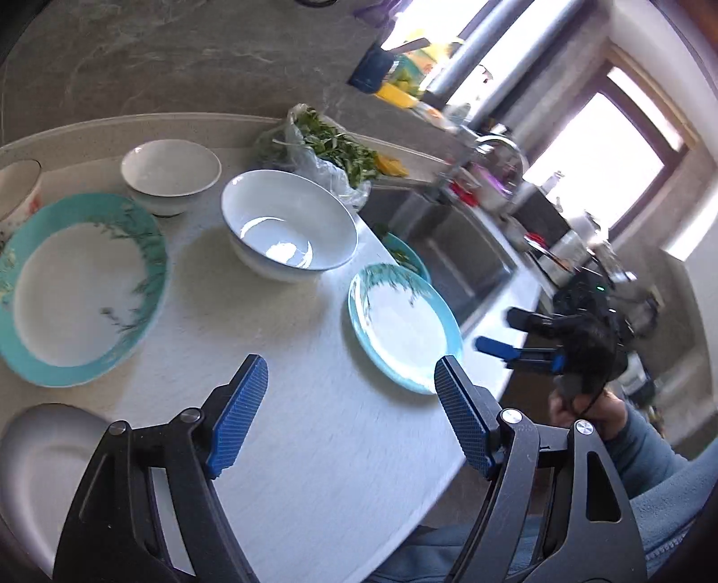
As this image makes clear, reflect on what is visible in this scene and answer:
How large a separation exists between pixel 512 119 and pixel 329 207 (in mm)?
1535

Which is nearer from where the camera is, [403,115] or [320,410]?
[320,410]

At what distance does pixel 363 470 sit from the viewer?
0.21 meters

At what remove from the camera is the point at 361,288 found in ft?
1.11

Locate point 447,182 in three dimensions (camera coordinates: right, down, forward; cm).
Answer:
(33.5, -41.7, 89.5)

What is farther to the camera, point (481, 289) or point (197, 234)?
point (481, 289)

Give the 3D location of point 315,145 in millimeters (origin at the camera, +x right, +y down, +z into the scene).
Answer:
(-57, -227, 363)

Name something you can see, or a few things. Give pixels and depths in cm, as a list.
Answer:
- counter [323,449]: 20.7 cm

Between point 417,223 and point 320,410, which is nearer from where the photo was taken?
point 320,410

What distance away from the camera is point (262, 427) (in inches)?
7.57

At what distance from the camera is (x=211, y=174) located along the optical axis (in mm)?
288

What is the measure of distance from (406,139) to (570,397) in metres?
0.83

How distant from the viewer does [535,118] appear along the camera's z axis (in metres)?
1.09

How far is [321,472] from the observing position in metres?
0.19

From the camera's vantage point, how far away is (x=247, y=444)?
7.01 inches

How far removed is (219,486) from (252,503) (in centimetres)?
2.8

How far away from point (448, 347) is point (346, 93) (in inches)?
21.90

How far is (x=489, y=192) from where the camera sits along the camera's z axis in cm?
119.9
